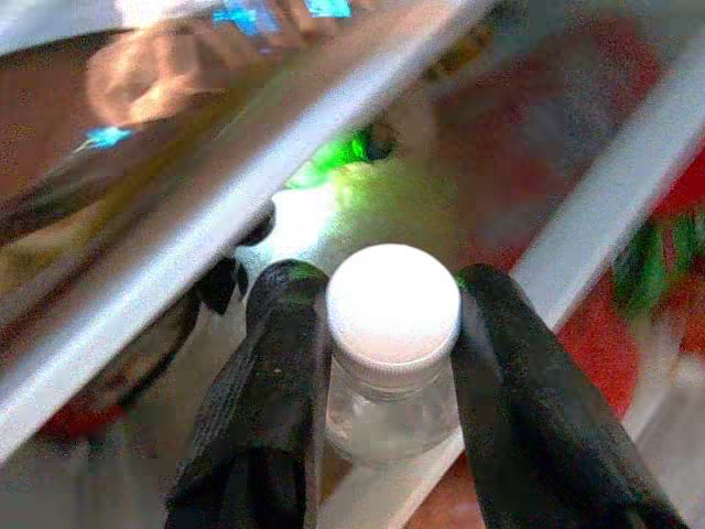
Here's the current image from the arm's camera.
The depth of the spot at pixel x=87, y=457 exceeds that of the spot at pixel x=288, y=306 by 201 millimeters.
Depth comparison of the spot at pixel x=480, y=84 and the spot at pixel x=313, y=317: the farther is the spot at pixel x=480, y=84.
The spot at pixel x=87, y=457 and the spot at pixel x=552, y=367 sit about 311 millimeters from each other.
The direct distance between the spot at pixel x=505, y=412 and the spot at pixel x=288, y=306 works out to 39 millimeters.
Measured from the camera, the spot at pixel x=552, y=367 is 64 millimeters away.
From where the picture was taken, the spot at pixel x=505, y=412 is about 64 millimeters away.
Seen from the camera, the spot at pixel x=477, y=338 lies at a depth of 77 millimeters.
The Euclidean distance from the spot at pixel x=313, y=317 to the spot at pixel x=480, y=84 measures 329 millimeters.
